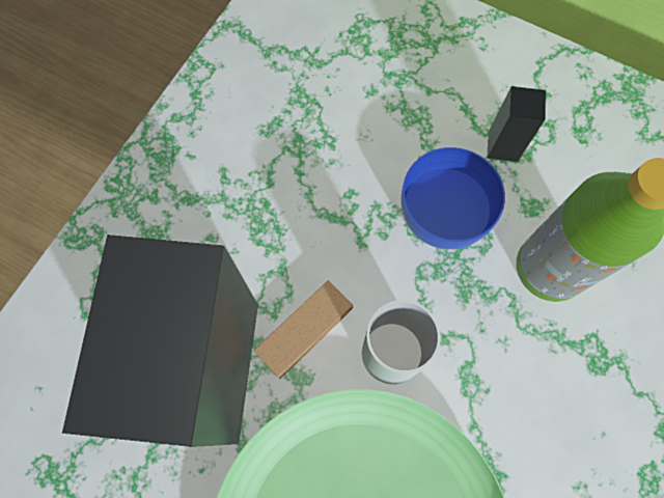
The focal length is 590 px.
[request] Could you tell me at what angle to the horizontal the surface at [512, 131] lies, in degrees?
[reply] About 90 deg
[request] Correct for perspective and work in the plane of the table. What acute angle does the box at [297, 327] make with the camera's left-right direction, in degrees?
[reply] About 44 deg
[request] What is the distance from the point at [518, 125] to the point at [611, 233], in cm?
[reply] About 15.8 centimeters
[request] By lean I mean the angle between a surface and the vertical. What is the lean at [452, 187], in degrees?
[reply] About 90 deg
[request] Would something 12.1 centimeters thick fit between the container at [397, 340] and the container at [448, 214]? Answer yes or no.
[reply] No
